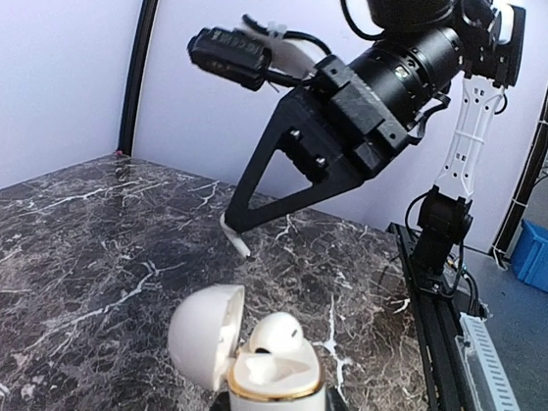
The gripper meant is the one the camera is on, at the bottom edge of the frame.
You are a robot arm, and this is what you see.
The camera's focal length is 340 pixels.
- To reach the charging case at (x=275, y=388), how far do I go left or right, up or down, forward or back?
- Estimate: 0.1 cm to the left, 3.0 cm up and 1.7 cm back.
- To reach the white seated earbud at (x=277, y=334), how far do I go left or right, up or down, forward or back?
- Estimate: 0.1 cm to the left, 2.5 cm up and 0.5 cm forward.
